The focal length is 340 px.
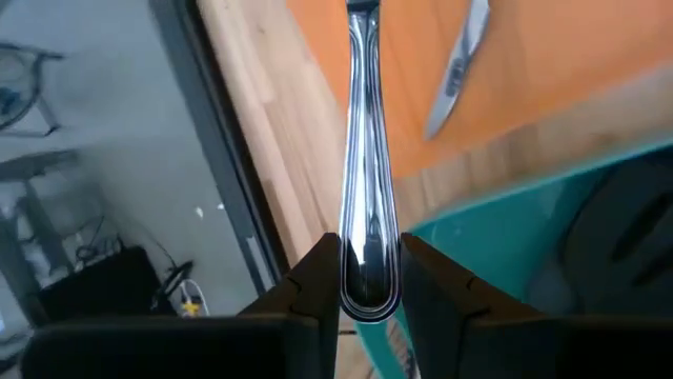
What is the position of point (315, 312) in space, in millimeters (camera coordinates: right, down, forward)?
(-4, 21, 60)

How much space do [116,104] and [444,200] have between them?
1.929 metres

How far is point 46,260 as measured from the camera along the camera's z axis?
193.5 cm

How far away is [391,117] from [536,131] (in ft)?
0.348

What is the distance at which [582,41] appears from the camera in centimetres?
21.1

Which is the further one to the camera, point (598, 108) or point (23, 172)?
point (23, 172)

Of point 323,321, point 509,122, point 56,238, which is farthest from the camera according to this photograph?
point 56,238

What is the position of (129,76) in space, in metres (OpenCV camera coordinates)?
(-0.991, -0.549, 1.597)

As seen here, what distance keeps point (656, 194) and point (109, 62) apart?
2031 mm

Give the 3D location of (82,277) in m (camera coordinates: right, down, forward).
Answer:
(-1.382, 0.456, 1.814)

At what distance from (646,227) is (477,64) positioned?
144 mm

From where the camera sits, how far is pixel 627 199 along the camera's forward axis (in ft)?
0.637

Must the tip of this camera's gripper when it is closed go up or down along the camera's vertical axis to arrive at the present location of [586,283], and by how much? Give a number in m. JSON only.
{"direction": "down", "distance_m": 0.041}

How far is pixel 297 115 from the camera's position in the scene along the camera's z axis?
12.58 inches

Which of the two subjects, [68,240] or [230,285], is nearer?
[230,285]

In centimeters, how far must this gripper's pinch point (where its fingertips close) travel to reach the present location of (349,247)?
1.1

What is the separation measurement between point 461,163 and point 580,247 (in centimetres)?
9.7

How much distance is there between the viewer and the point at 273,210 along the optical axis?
1.224ft

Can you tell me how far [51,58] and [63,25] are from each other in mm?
236

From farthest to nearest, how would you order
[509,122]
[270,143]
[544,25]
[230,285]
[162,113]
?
[230,285]
[162,113]
[270,143]
[509,122]
[544,25]

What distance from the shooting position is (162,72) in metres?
1.501

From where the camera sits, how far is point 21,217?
194.7cm

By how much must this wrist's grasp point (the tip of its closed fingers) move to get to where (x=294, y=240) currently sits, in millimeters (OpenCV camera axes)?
(-59, 34, 265)

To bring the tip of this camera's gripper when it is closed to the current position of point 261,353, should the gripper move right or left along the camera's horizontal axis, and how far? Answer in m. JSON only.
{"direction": "left", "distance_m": 0.018}

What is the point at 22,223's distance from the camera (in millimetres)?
1938

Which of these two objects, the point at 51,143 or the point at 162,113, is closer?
the point at 162,113

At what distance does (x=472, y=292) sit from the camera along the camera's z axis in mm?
68
